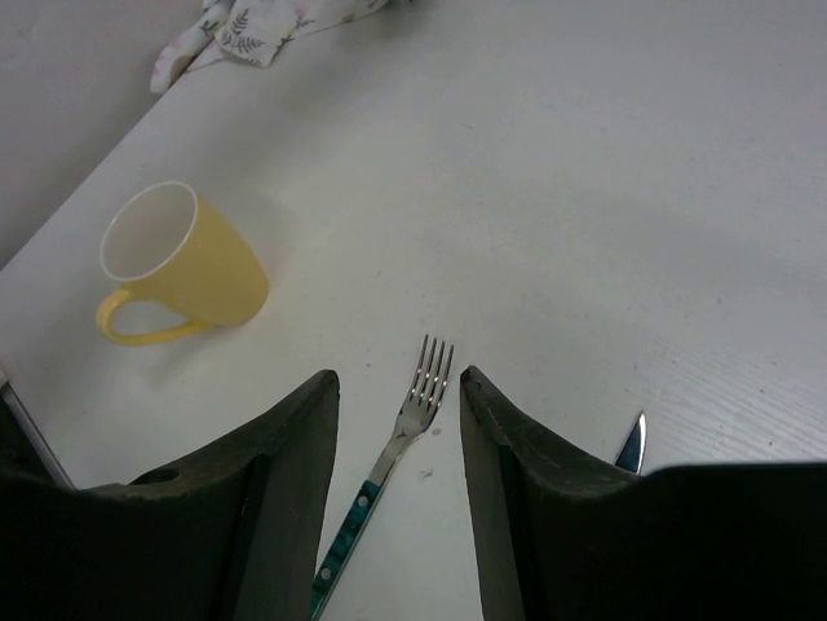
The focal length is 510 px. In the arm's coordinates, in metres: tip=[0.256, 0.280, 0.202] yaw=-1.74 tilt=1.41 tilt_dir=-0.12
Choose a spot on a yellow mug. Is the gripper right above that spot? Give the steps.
Yellow mug: pixel (204, 278)
Where the gripper would land: (508, 493)
Offset right in the picture ~ -0.182 m
Offset up in the picture ~ 0.141 m
Picture right, in the arm's axes = (cos(yaw), sin(yaw)) = (cos(-1.74), sin(-1.74)) = (-0.168, -0.986)
Picture up, in the arm's axes = (-sin(yaw), cos(yaw)) = (0.986, -0.168)
Move = offset right * picture right + offset up * picture up = -0.182 * (-0.168, -0.986) + 0.141 * (0.986, -0.168) = (0.170, 0.156) m
Goal = tip + move = (0.256, 0.280) + (0.170, 0.156) = (0.426, 0.436) m
Length of the move = sqrt(0.170**2 + 0.156**2) = 0.231 m
Lined up (within 0.02 m)? 0.231 >= 0.02, so no
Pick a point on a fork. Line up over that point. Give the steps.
Fork: pixel (423, 400)
Where the gripper would land: (508, 493)
Offset right in the picture ~ -0.049 m
Offset up in the picture ~ 0.062 m
Picture right, in the arm's axes = (cos(yaw), sin(yaw)) = (cos(-1.74), sin(-1.74)) = (-0.168, -0.986)
Picture up, in the arm's axes = (-sin(yaw), cos(yaw)) = (0.986, -0.168)
Move = offset right * picture right + offset up * picture up = -0.049 * (-0.168, -0.986) + 0.062 * (0.986, -0.168) = (0.069, 0.038) m
Goal = tip + move = (0.256, 0.280) + (0.069, 0.038) = (0.325, 0.318) m
Length of the move = sqrt(0.069**2 + 0.038**2) = 0.079 m
Lined up before moving (within 0.02 m)? 0.079 >= 0.02, so no
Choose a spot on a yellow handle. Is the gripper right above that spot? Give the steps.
Yellow handle: pixel (122, 296)
Where the gripper would land: (508, 493)
Offset right in the picture ~ -0.229 m
Offset up in the picture ~ 0.124 m
Picture right, in the arm's axes = (cos(yaw), sin(yaw)) = (cos(-1.74), sin(-1.74)) = (-0.168, -0.986)
Picture up, in the arm's axes = (-sin(yaw), cos(yaw)) = (0.986, -0.168)
Move = offset right * picture right + offset up * picture up = -0.229 * (-0.168, -0.986) + 0.124 * (0.986, -0.168) = (0.161, 0.205) m
Goal = tip + move = (0.256, 0.280) + (0.161, 0.205) = (0.417, 0.485) m
Length of the move = sqrt(0.161**2 + 0.205**2) = 0.261 m
Lined up (within 0.02 m)? 0.261 >= 0.02, so no
